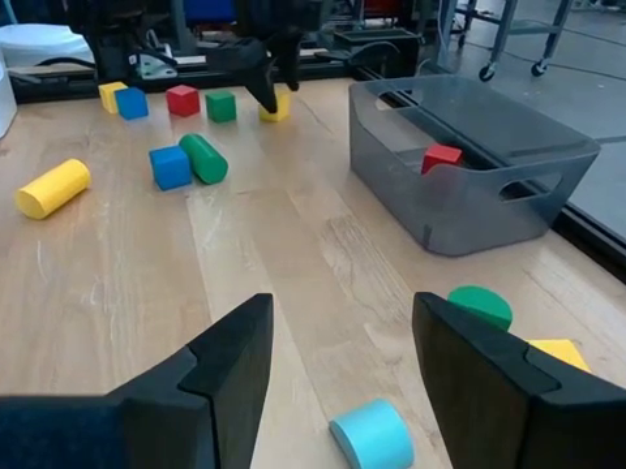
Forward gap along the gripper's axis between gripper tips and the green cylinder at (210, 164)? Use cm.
30.8 centimetres
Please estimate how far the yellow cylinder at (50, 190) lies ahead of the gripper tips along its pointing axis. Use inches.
10.0 inches
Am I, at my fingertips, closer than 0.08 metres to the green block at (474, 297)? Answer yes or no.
no
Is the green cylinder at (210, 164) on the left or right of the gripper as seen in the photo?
left
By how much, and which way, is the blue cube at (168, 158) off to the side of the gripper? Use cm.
13.7 centimetres to the left
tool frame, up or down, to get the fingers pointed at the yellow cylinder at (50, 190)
down
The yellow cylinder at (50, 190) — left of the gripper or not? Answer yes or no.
yes
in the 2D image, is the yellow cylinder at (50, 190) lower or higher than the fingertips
higher
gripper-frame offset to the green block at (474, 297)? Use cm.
9.5 centimetres to the right, 7.1 centimetres down, 13.5 centimetres forward
